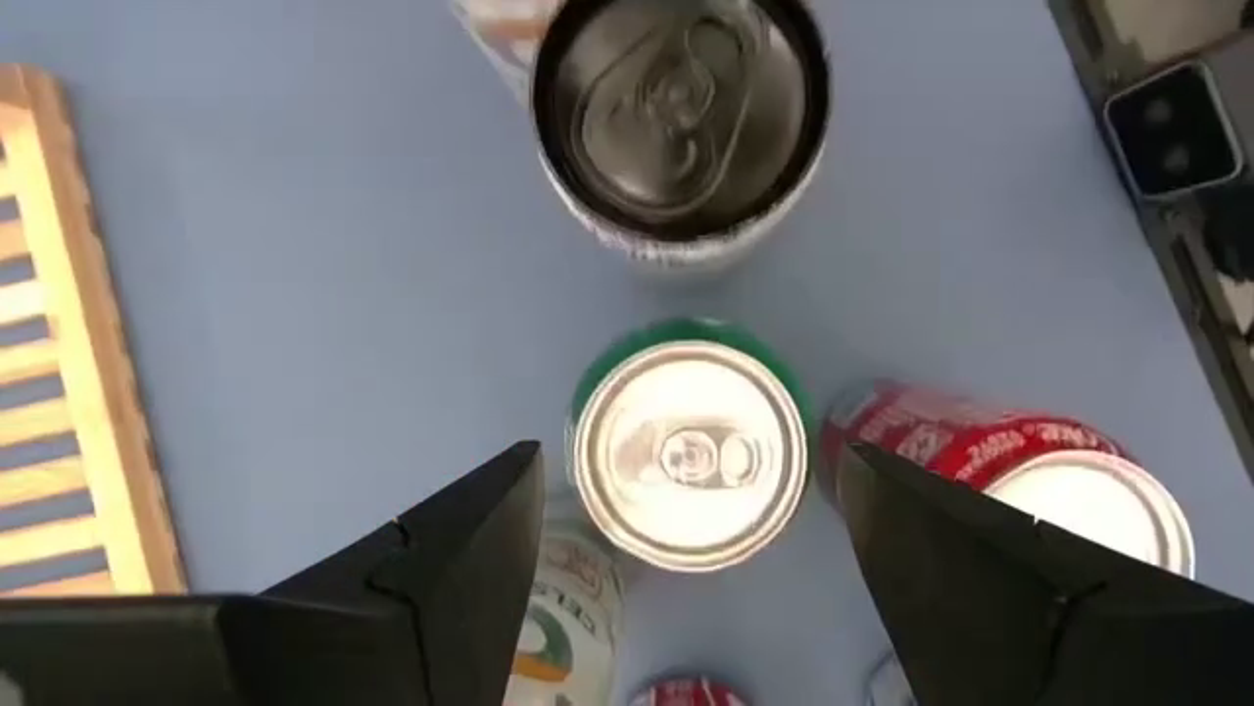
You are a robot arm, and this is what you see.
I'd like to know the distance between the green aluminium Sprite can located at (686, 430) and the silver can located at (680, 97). about 0.073 metres
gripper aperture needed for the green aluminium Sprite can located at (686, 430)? about 0.056 metres
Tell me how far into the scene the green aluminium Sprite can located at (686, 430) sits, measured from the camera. about 0.150 metres
